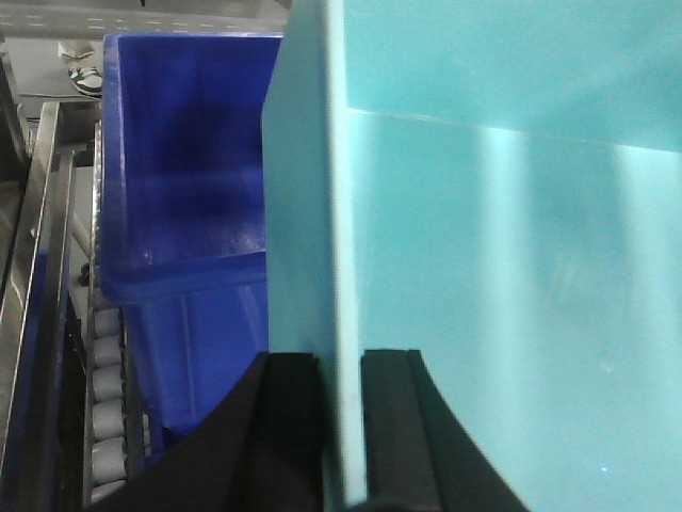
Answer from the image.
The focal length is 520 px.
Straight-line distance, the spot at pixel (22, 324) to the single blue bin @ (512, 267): 422 millimetres.
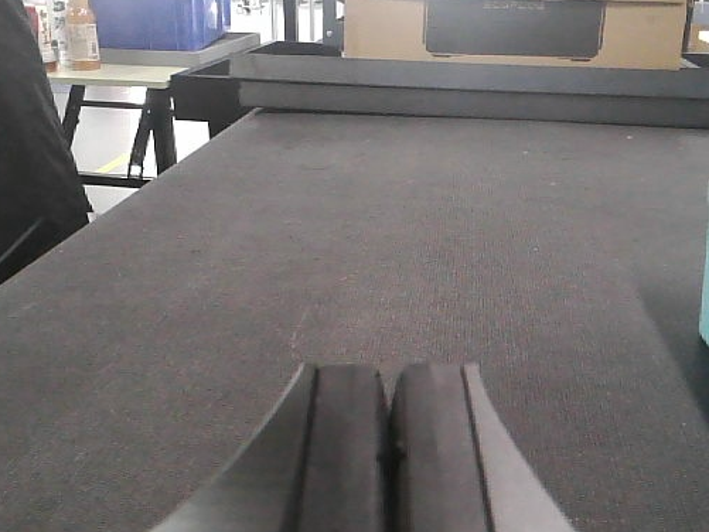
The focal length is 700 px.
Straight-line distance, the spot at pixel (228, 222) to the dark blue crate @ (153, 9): 959 millimetres.
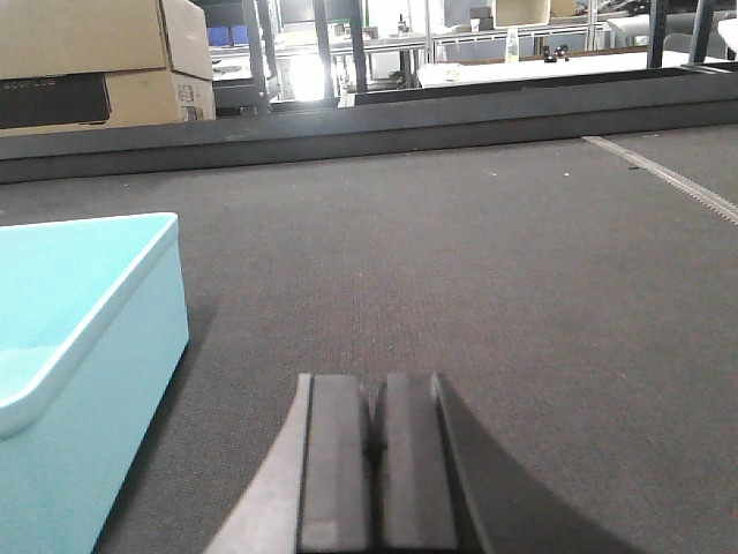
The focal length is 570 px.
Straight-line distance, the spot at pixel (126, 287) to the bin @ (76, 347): 62 millimetres.
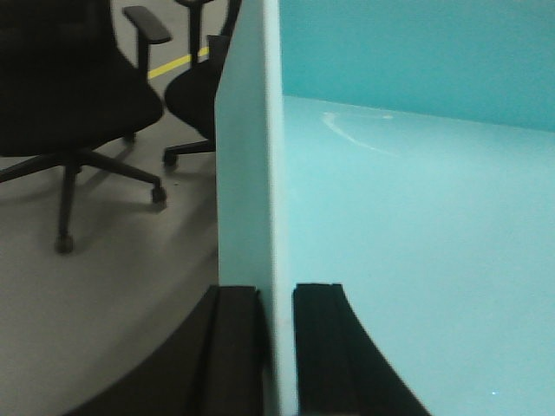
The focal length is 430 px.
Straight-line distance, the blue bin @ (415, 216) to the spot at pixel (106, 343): 1179 millimetres.
